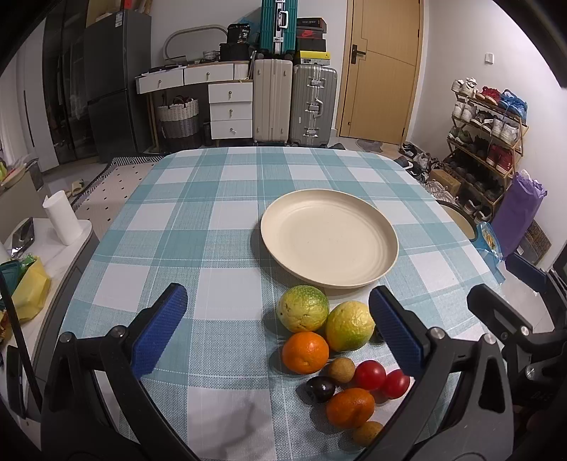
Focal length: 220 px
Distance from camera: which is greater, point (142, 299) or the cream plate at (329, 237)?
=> The cream plate at (329, 237).
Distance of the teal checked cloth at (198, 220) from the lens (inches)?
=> 14.6 inches.
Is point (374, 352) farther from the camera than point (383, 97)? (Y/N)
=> N.
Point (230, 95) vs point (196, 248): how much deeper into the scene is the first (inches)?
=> 51.8 inches.
